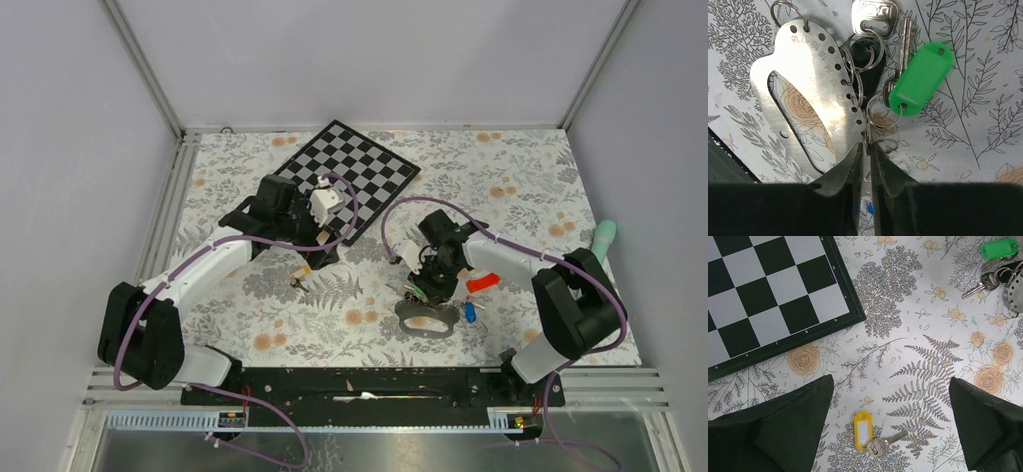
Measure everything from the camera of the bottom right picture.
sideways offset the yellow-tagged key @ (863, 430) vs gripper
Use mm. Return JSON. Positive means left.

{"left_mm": 34}

